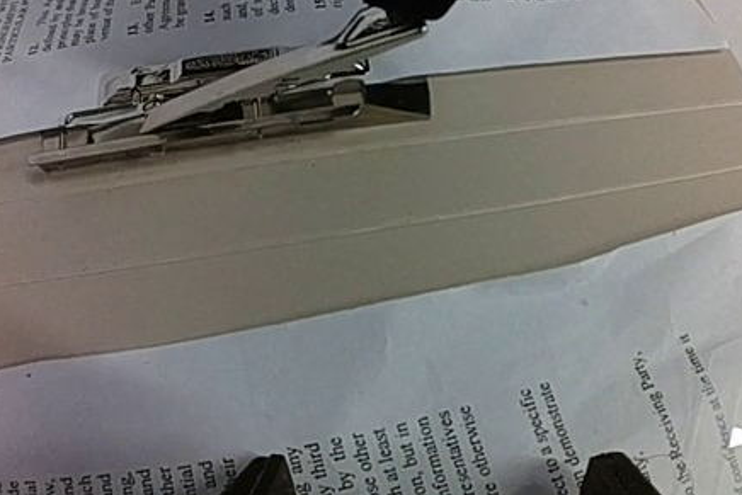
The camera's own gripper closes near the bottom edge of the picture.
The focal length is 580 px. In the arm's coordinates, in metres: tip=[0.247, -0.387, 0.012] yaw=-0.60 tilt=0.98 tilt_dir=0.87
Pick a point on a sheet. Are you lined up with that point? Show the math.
Sheet: at (439, 421)
Spot straight below the gripper: (427, 491)
Gap right in the picture ≈ 0.002 m
Gap up in the picture ≈ 0.015 m
Picture right, in the arm's axes = (cos(yaw), sin(yaw)) = (cos(-0.60), sin(-0.60)) = (0.825, -0.565)
Picture up, in the arm's axes = (-sin(yaw), cos(yaw)) = (0.565, 0.825)
Move = gap right × picture right + gap up × picture up = 0.002 × (0.825, -0.565) + 0.015 × (0.565, 0.825) = (0.010, 0.011) m
Target = tip + move = (0.247, -0.387) + (0.010, 0.011) = (0.257, -0.376) m
Distance to move = √(0.010² + 0.011²) = 0.015 m
Lined up (within 0.02 m)? 0.015 < 0.02, so yes
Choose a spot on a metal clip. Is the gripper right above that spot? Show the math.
Metal clip: at (254, 94)
Spot straight below the gripper: (427, 491)
Gap right in the picture ≈ -0.044 m
Gap up in the picture ≈ 0.084 m
Picture right, in the arm's axes = (cos(yaw), sin(yaw)) = (cos(-0.60), sin(-0.60)) = (0.825, -0.565)
Picture up, in the arm's axes = (-sin(yaw), cos(yaw)) = (0.565, 0.825)
Move = gap right × picture right + gap up × picture up = -0.044 × (0.825, -0.565) + 0.084 × (0.565, 0.825) = (0.011, 0.094) m
Target = tip + move = (0.247, -0.387) + (0.011, 0.094) = (0.258, -0.293) m
Distance to move = √(0.011² + 0.094²) = 0.095 m
Lined up (within 0.02 m)? 0.095 ≥ 0.02, so no
